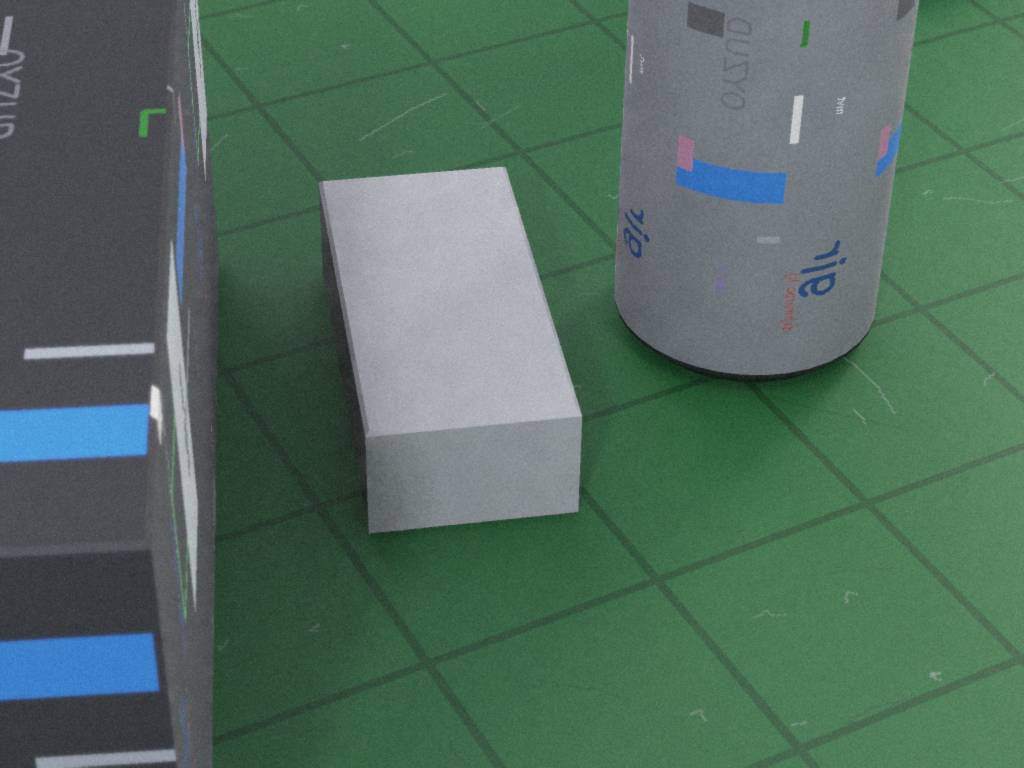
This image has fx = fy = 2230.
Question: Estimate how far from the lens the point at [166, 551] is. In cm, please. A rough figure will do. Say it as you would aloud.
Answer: Twenty-eight centimetres

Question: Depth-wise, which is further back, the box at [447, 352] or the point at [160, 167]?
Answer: The box at [447, 352]

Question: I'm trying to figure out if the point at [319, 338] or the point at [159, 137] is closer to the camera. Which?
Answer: The point at [159, 137]

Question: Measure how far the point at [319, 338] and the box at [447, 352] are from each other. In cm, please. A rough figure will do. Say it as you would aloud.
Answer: Five centimetres

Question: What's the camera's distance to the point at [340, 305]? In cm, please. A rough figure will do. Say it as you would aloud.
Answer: Forty-two centimetres

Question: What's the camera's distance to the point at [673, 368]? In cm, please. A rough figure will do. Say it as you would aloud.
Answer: Forty-four centimetres

